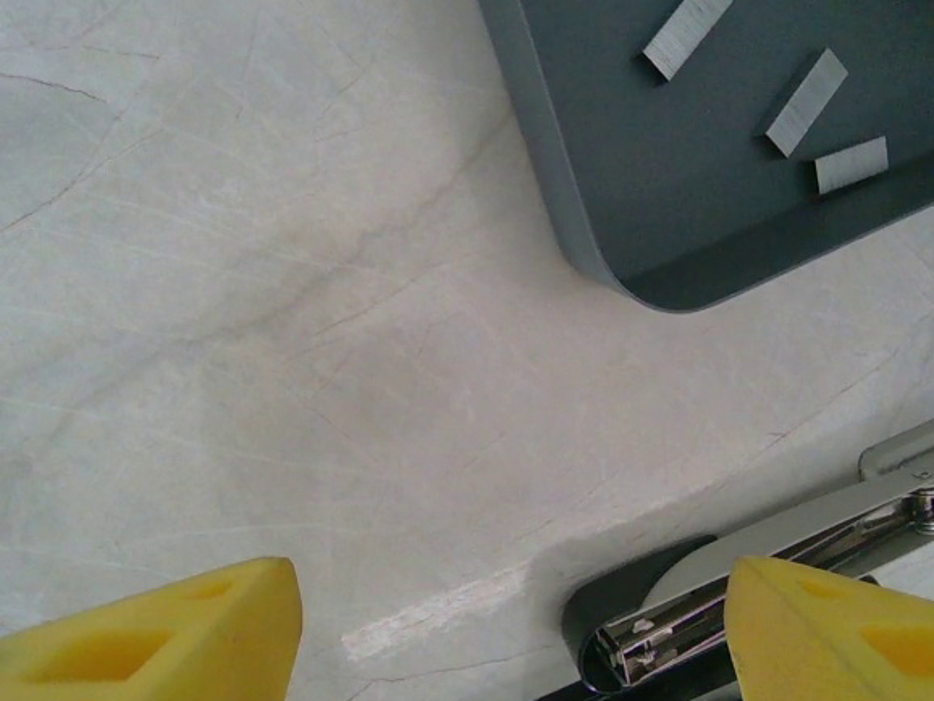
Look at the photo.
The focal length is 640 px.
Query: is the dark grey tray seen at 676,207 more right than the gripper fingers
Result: yes
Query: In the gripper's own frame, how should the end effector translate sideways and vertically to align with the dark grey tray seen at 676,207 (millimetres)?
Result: 55 millimetres right and 24 millimetres up
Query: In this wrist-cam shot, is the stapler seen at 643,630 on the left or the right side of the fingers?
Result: right
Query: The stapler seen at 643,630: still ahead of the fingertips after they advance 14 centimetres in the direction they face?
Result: no
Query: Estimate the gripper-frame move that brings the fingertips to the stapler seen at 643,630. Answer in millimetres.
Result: 41 millimetres right, 90 millimetres down and 69 millimetres forward
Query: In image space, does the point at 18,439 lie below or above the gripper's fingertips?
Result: above
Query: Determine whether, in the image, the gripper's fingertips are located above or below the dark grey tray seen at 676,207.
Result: below
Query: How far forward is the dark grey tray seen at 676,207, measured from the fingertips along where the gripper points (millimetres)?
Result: ~139 millimetres
